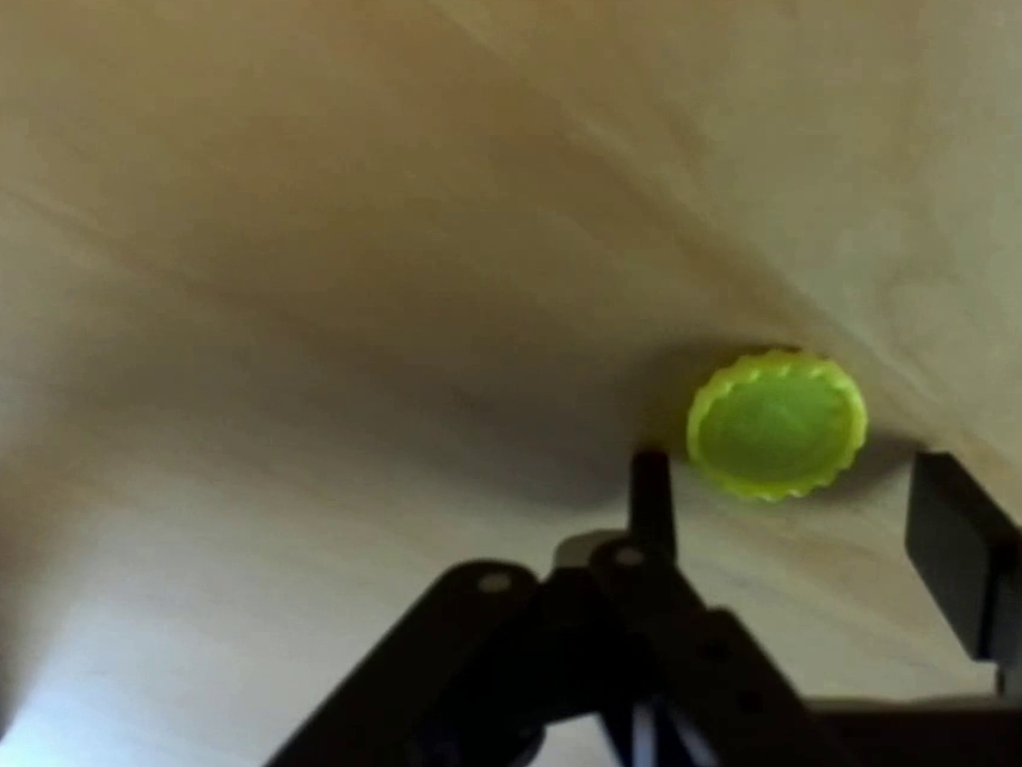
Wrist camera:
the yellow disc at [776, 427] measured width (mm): 32
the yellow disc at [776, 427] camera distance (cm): 15.5
